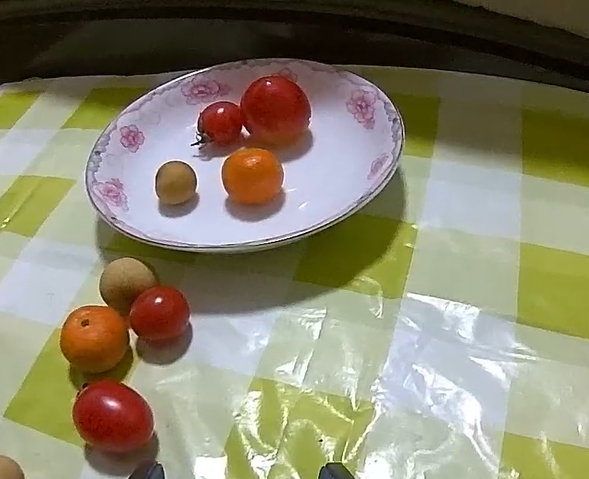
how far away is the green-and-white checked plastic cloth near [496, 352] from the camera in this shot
~0.236 m
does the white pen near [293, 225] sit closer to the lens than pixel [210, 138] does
Not in frame
